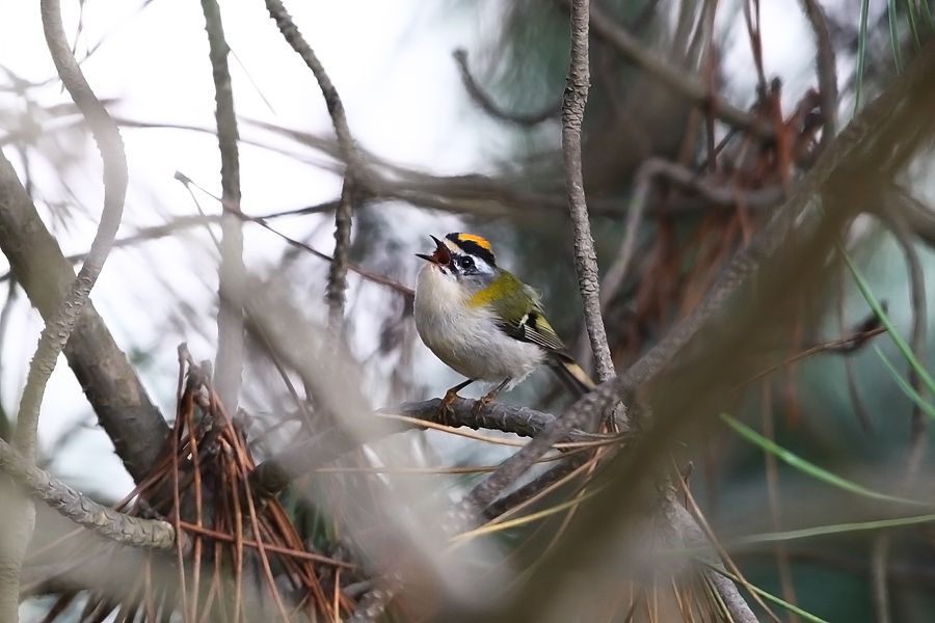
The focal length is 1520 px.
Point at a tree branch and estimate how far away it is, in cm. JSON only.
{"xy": [425, 412], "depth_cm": 55.1}
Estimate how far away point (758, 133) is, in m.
0.73
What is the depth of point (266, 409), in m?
0.56
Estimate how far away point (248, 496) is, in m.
0.53
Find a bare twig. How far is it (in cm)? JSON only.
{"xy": [915, 339], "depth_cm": 60.6}
